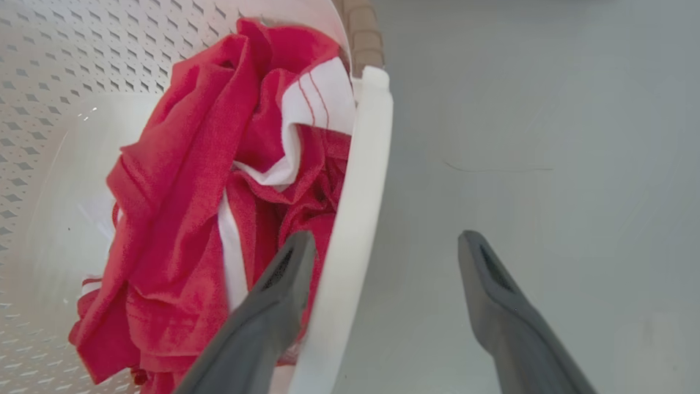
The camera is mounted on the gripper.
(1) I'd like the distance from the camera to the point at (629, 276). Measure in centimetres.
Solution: 22.3 centimetres
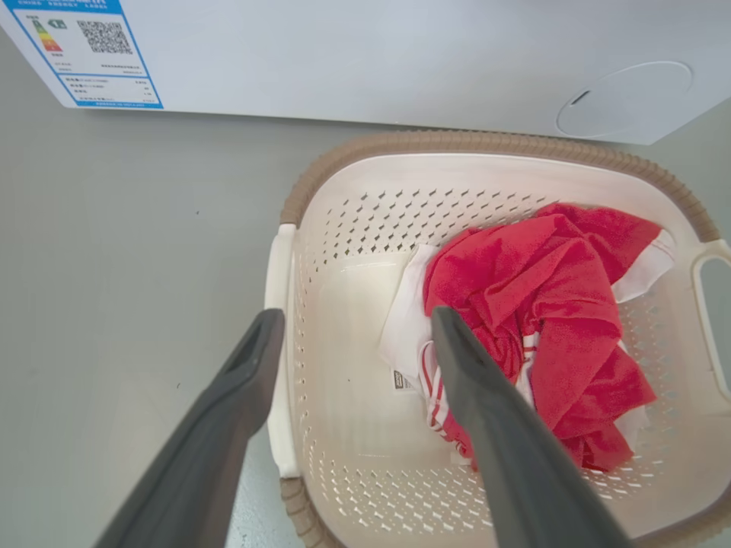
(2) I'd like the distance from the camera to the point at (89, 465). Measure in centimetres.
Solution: 26.5 centimetres
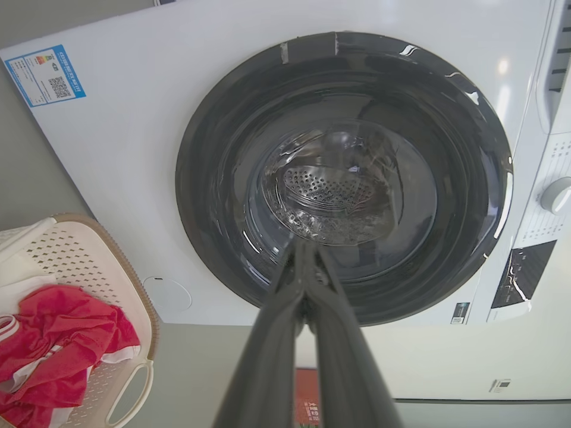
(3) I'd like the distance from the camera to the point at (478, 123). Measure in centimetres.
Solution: 32.7 centimetres
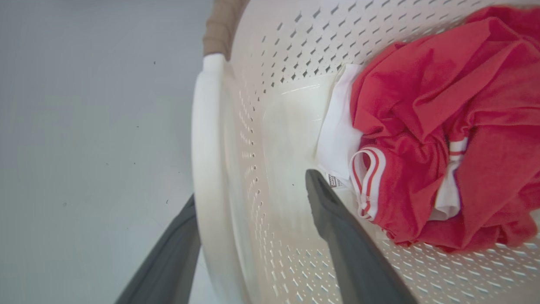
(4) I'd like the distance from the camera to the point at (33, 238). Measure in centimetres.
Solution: 21.2 centimetres
